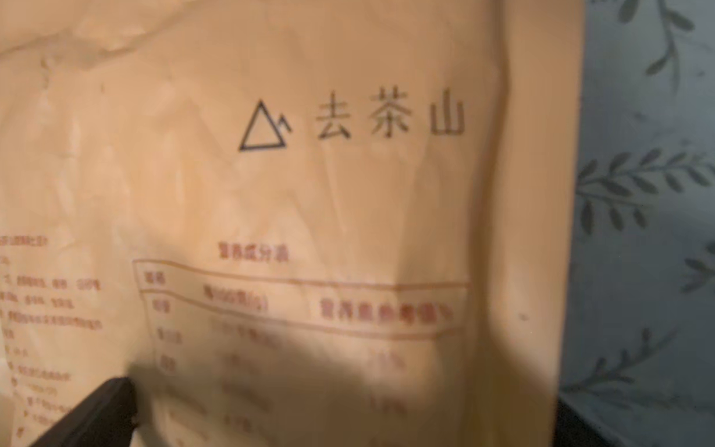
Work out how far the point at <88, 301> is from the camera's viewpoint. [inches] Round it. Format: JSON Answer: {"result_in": 4}
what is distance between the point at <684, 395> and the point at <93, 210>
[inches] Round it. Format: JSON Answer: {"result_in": 5}
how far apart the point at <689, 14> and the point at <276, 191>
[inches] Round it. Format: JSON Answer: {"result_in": 4}
